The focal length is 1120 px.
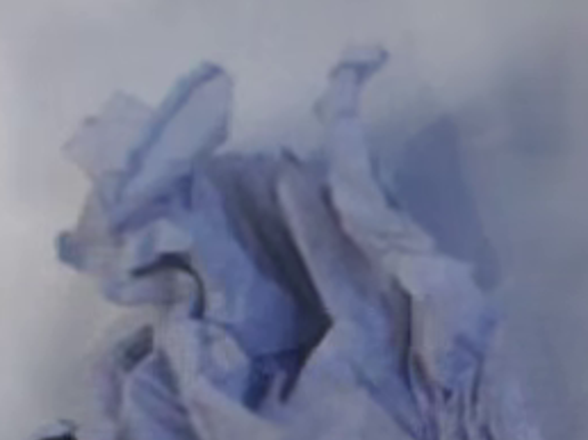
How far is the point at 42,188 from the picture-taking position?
0.170 metres

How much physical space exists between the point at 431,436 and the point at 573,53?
61 mm

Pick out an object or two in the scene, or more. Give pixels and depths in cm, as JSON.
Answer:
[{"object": "crumpled waste paper", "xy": [288, 390], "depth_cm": 12.5}]

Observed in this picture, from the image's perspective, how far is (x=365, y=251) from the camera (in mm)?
131

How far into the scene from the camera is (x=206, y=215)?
13.1 centimetres

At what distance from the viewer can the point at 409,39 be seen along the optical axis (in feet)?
0.530

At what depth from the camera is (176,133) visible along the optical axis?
0.121 m

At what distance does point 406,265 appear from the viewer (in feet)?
0.398

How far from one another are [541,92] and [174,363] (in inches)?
2.68

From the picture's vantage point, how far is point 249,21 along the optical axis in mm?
164

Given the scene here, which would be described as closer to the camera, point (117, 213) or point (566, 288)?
point (117, 213)

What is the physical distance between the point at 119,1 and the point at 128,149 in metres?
0.053

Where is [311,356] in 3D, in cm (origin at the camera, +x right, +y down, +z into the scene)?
(0.2, 1.5, 12.6)

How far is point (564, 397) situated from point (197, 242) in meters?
0.065

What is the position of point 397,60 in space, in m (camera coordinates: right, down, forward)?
(0.015, -0.023, 0.162)

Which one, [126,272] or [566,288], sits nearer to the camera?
[126,272]

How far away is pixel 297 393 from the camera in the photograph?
12.4cm
